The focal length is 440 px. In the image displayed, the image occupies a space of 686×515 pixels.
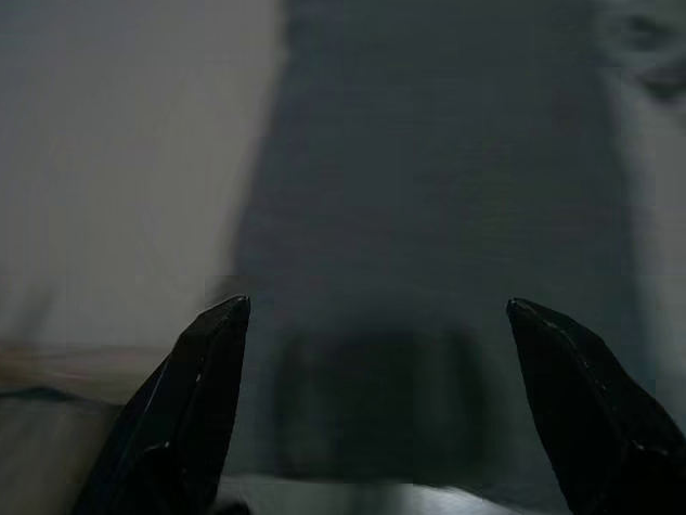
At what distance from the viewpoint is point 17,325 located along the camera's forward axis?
1.117 feet

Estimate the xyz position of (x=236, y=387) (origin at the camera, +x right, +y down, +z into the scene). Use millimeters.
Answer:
(-24, 29, 99)

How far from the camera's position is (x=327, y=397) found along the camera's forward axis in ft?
0.60

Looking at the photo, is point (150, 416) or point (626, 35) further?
point (626, 35)

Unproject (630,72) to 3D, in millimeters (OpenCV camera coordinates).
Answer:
(158, -102, 240)

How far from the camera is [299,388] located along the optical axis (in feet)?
0.62

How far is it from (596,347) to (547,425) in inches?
0.84

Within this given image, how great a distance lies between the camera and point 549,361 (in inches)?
3.56

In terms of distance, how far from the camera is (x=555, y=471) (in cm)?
8.9

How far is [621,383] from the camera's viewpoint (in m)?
0.08

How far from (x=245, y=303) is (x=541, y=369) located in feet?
0.23

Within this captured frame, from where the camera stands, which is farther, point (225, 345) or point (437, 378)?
point (437, 378)

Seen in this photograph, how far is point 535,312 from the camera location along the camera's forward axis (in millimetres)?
100

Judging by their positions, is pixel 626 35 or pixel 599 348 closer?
pixel 599 348

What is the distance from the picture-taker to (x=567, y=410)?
0.08 m

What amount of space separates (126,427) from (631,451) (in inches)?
3.09

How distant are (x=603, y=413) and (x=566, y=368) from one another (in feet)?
0.04
